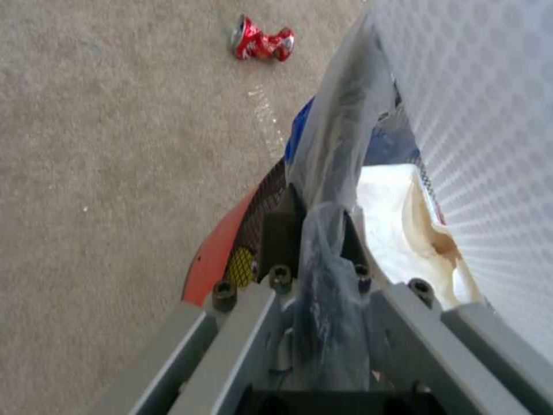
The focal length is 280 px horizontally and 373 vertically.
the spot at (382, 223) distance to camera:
7.1 inches
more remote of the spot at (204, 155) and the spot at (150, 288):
the spot at (204, 155)
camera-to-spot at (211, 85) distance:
20.3 inches
